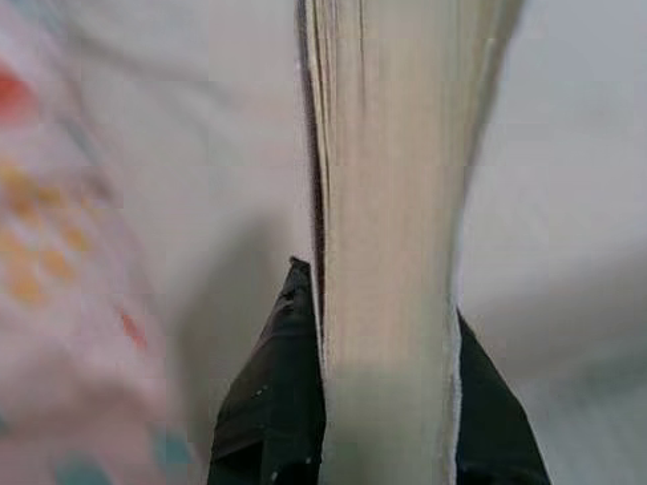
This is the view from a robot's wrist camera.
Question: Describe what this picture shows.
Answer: A thick book with cream page edges is held upright between two black gripper jaws, with a pale surface behind it and a pink patterned fabric at the left.

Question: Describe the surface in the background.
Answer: It is a pale, whitish surface with soft shadows on it.

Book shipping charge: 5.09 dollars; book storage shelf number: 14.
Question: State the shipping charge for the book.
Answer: The shipping charge for the book is 5.09 dollars.

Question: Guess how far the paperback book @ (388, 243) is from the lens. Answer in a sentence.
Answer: The distance from the camera to the paperback book @ (388, 243) is 74 millimetres.

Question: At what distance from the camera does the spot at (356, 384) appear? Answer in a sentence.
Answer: Relative to the camera, the spot at (356, 384) sits at a depth of 68 millimetres.

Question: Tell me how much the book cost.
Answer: I can't tell the book's price from the photo.

